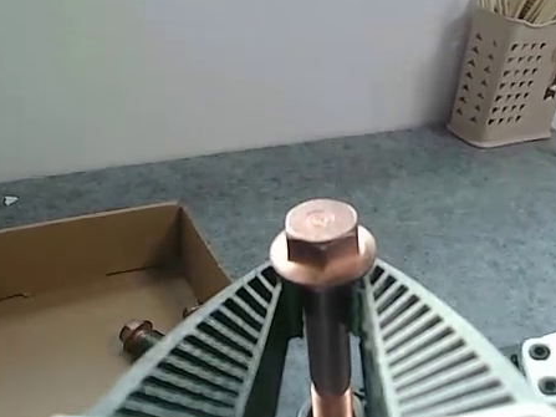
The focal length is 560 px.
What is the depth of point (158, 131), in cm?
52.1
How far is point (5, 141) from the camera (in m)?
0.453
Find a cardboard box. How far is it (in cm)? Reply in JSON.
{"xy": [41, 295], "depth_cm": 36.1}
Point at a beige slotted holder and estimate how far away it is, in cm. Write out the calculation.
Pixel: (516, 61)
Endpoints: (502, 145), (530, 24)
Apparent span = √((530 - 502)² + (145 - 24)²) = 124 px
True span ≈ 15.2 cm
Distance from the camera = focal length × true span / apparent span = 560 × 15.2 / 124 = 68.6 cm
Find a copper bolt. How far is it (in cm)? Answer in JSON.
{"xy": [324, 252], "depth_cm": 10.4}
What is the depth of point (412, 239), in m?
0.491
